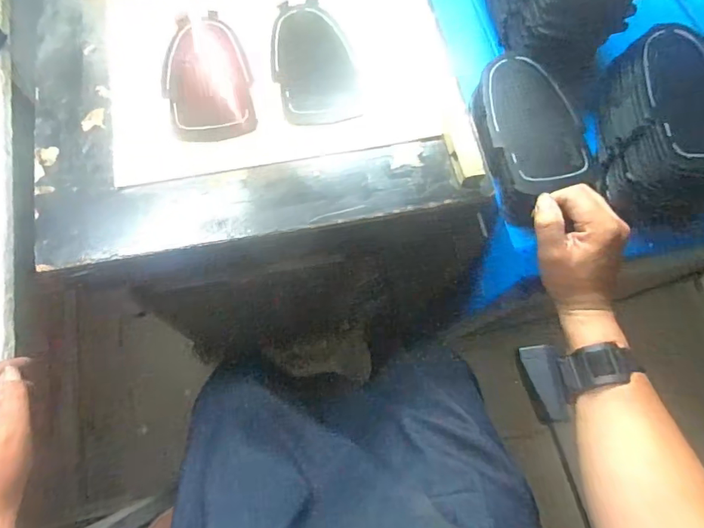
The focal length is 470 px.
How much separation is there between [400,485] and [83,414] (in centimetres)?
82.4

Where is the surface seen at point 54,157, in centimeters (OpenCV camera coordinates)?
(-30.0, -10.7, 45.9)

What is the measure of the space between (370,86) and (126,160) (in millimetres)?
269

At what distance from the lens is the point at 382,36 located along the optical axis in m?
0.53

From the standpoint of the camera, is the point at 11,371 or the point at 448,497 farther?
the point at 448,497

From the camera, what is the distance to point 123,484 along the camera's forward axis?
1.04 meters

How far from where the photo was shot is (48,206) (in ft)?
1.44

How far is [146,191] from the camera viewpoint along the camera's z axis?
1.490ft

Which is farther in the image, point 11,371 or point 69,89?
point 69,89

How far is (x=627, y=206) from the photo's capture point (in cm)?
51.0

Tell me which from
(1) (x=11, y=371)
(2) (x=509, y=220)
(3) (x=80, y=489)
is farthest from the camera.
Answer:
(3) (x=80, y=489)

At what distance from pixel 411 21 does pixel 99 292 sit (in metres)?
0.94

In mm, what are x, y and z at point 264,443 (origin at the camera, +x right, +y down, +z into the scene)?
(-110, 222, 588)

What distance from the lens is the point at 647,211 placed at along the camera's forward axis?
0.49 m

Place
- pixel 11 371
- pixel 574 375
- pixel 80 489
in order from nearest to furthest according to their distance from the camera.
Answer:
pixel 11 371 → pixel 574 375 → pixel 80 489

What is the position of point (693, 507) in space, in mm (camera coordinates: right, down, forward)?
(254, 181, 371)

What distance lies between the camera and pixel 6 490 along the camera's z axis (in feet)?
1.14

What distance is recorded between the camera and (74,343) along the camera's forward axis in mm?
1043

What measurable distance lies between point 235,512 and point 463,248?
1.445 ft

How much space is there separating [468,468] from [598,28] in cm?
48.9

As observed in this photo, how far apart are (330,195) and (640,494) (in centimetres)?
35.8

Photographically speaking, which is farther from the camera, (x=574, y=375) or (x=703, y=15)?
(x=703, y=15)

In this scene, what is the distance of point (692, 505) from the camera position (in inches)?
14.65
